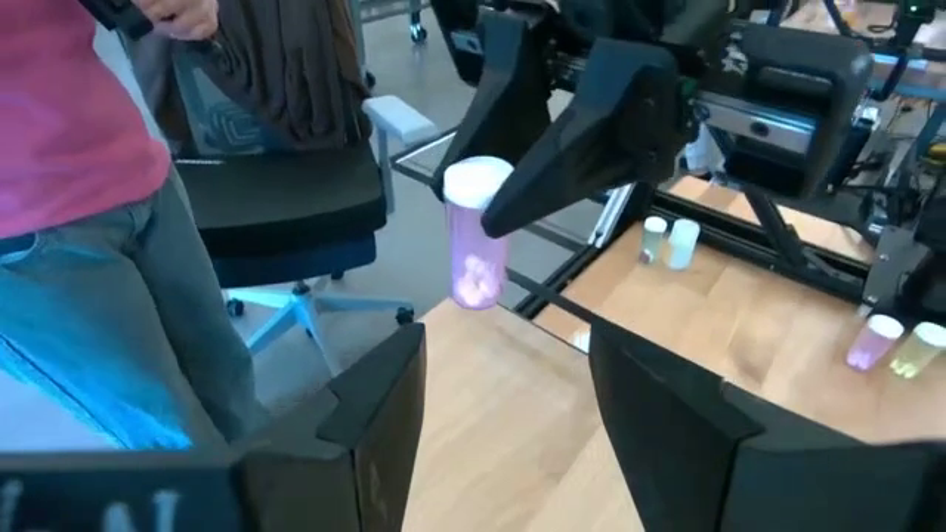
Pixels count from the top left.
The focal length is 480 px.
Operator: Depth to the pink medicine bottle, please. Use cm. No need to be exact.
Robot: around 18 cm
